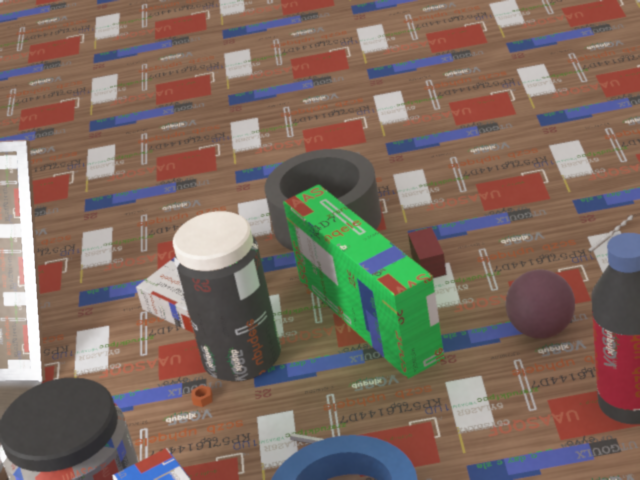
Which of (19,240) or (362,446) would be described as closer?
(362,446)

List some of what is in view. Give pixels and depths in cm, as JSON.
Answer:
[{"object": "block", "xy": [427, 252], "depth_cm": 129.5}, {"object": "box", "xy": [365, 280], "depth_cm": 118.9}]

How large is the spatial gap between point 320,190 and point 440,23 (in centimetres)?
46.3

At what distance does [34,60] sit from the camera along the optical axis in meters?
1.760

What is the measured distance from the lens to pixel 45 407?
1.010 m

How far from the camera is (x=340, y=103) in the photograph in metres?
1.569

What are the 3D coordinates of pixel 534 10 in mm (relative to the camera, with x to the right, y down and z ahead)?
(243, -260, 1665)

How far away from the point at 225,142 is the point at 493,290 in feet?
1.289

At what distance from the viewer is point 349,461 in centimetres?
111.8

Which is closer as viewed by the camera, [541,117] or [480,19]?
[541,117]

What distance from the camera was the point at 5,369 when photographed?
126.3 cm

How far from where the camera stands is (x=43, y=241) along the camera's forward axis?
144.7 centimetres

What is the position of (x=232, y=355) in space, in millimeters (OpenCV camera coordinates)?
(-72, 95, 1209)

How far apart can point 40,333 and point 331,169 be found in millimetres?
327

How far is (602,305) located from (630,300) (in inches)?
0.88

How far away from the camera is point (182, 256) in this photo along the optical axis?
1163 mm

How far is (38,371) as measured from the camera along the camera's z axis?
1257 mm

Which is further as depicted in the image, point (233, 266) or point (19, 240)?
point (19, 240)
